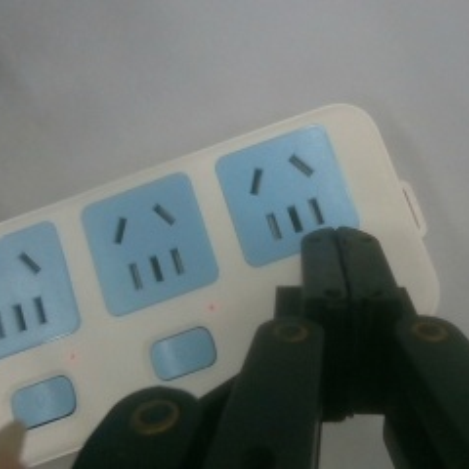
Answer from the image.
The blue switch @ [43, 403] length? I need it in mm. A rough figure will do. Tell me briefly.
Looks like 18 millimeters.

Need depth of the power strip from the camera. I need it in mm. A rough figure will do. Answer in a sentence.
I'd estimate 120 millimeters.

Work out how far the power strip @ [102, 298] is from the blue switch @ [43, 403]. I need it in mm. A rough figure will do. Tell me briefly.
approx 33 millimeters

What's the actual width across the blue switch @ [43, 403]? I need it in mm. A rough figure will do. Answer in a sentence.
It measures about 11 millimeters.

